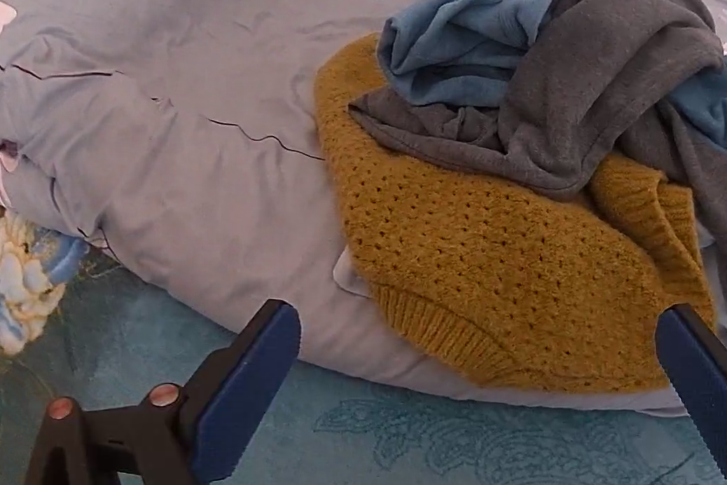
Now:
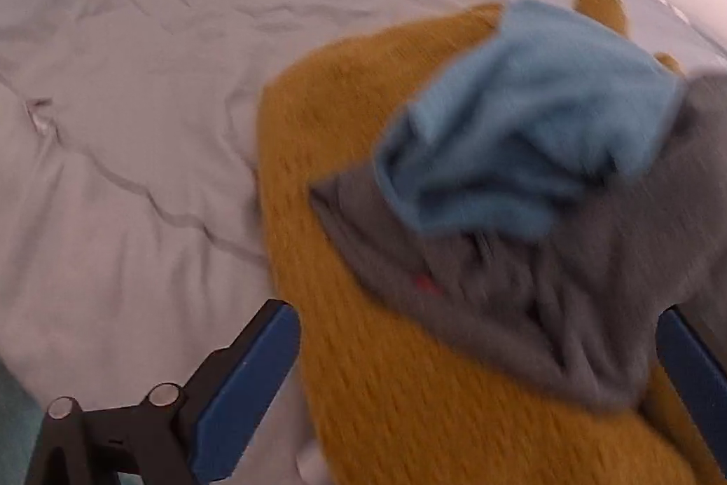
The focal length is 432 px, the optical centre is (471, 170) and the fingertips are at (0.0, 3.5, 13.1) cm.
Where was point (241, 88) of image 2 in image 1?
[301, 73]
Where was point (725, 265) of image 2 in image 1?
[633, 84]
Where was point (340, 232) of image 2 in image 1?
[368, 121]
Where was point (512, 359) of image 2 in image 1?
[474, 161]
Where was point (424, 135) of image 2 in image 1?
[401, 33]
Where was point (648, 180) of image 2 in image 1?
[553, 36]
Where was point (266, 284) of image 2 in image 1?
[322, 167]
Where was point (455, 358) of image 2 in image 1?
[440, 172]
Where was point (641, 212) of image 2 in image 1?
[552, 57]
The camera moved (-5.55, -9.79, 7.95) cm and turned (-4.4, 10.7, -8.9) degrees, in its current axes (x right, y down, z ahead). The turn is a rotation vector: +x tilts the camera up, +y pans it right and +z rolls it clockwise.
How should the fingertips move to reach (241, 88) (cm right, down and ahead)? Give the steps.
Match in image 1: (301, 73)
Lens distortion: large, but it mostly cancels out here
With the camera's turn undone = (301, 73) rotated by (4.4, -10.7, 8.9) degrees = (217, -9)
Shift in y = -9 − 88 = -97 px
Pixels from centre = -9 − 170 = -179 px
Depth = (focal length × move down − pixels from centre × move ahead) / shift = (432 × (-9.79) − (-179) × 7.95) / (-97) = (-4229.28 − (-1423.05)) / (-97) = -2806.23 / (-97) = 28.9 cm
Right of the camera ≈ -17.3 cm
Down from the camera ≈ -6.2 cm
From the fingertips = (right, down, depth) − fingertips = (-17.3, -6.2, 28.9) − (0.0, 3.5, 13.1) = (-17.3, -9.7, 15.8) cm
Between the fingers? no
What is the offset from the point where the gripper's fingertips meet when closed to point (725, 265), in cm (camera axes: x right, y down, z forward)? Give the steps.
Match in image 1: (633, 84)
Lens distortion: too large to triangulate
Depth ≈ 16.2 cm
Right of the camera ≈ 11.1 cm
Down from the camera ≈ 4.1 cm
From the fingertips = (right, down, depth) − fingertips = (11.1, 4.1, 16.2) − (0.0, 3.5, 13.1) = (11.1, 0.6, 3.1) cm
Between the fingers? no
